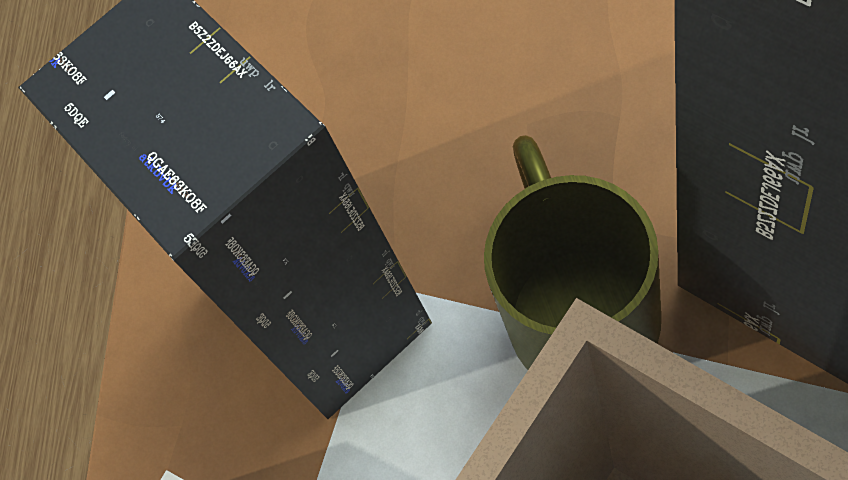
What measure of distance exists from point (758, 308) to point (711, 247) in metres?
0.042

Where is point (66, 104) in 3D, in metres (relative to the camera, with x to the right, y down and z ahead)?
(-0.119, -0.045, 0.421)

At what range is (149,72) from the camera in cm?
42.0

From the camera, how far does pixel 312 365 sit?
51.3 centimetres

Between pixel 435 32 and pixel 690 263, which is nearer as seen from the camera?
pixel 690 263

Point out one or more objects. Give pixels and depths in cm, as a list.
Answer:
- box (235, 190): 39.6 cm

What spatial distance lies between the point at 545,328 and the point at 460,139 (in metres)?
0.153

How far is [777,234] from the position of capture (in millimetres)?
444

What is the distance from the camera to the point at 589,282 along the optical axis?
0.561 metres

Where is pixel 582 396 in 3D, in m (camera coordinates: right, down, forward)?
(0.051, 0.051, 0.410)

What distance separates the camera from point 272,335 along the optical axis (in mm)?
471

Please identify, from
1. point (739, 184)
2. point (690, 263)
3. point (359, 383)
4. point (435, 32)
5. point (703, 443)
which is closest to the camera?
point (703, 443)

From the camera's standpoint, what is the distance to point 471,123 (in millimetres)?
608

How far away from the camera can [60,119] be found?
1.376 ft

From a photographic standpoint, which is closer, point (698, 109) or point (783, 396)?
point (698, 109)

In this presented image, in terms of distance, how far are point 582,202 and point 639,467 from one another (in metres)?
0.108

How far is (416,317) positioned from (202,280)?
0.159 m

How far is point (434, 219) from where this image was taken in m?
0.591
